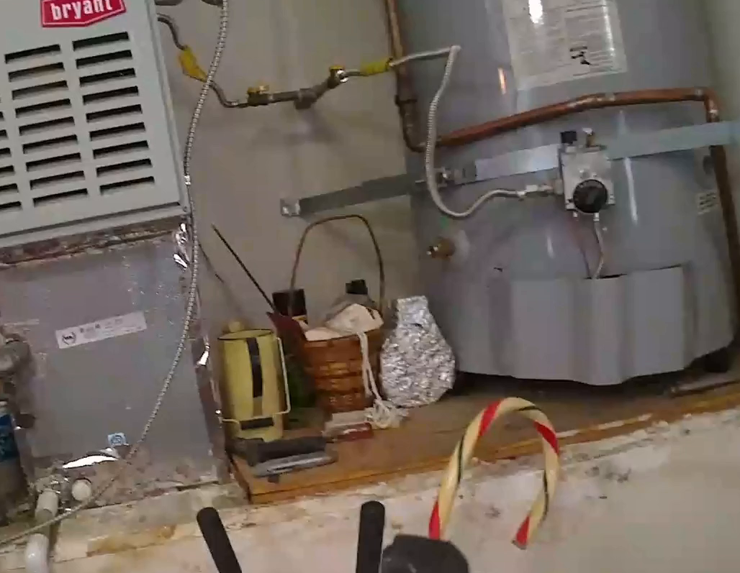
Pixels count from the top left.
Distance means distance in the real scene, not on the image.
### What distance is there between point (620, 26) and point (157, 45)? Round it.
The distance from point (620, 26) to point (157, 45) is 81 cm.

### Ranking point (319, 382) and point (393, 533) by distance from the camera, which comes out farther?
Seen from the camera, of point (319, 382) and point (393, 533) the further one is point (319, 382).

### Does point (513, 313) or point (157, 45) sit farther from the camera?
Between point (513, 313) and point (157, 45), the one lying at greater depth is point (513, 313).

